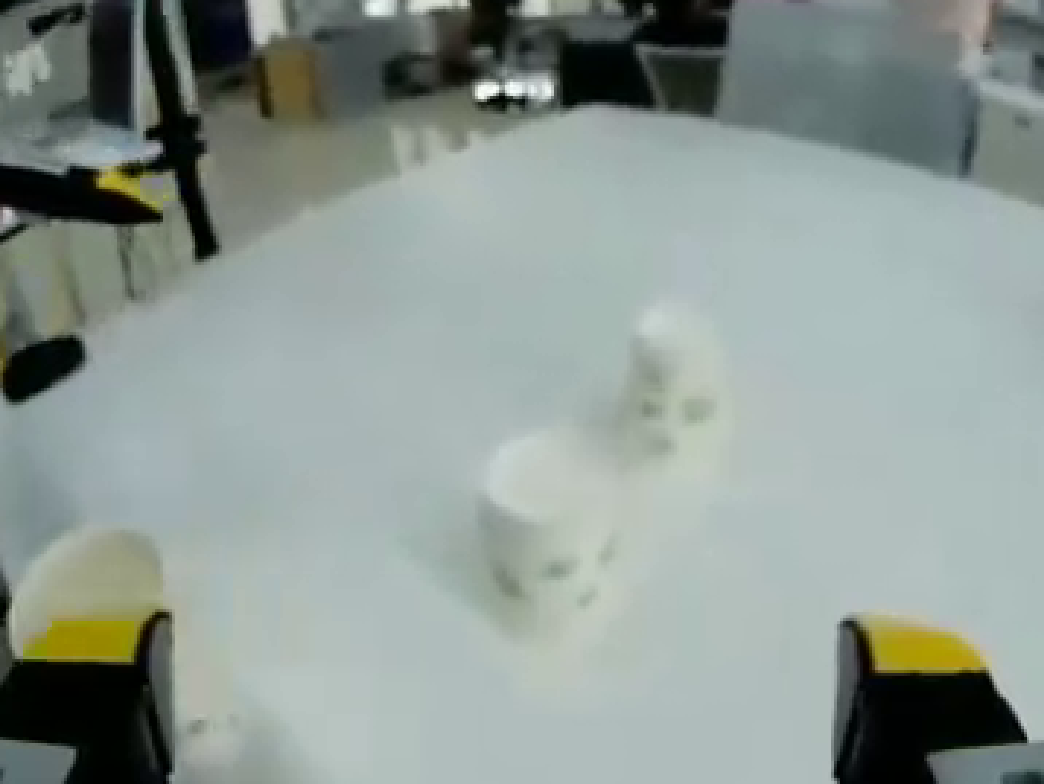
Before I do anything, I need to know how wide the cup at (546, 494) is. Give it in cm.
Answer: For the cup at (546, 494), the width is 5.5 cm.
